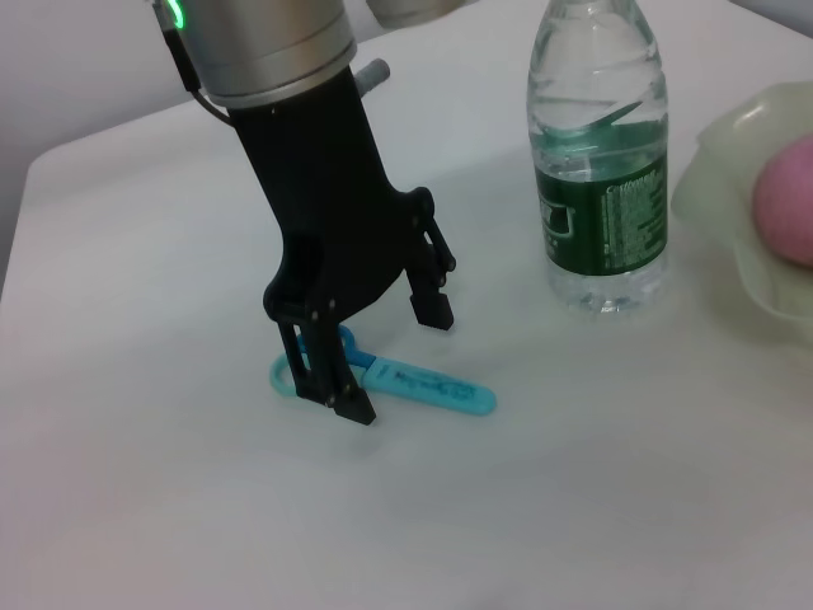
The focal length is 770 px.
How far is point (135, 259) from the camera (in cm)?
52.4
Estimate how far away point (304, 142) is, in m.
0.269
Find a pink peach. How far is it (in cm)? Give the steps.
Pixel: (788, 205)
Edge pixels: (782, 149), (782, 258)
Apparent size = 258 - 149 = 109 px
Physical size ~ 5.1 cm
Depth = focal length * physical size / apparent size = 770 * 5.1 / 109 = 36.0 cm
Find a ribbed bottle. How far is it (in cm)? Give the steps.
Pixel: (600, 158)
Edge pixels: (532, 156), (667, 156)
Apparent size = 667 - 532 = 135 px
Physical size ~ 5.8 cm
Depth = focal length * physical size / apparent size = 770 * 5.8 / 135 = 33.1 cm
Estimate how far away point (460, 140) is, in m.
0.550
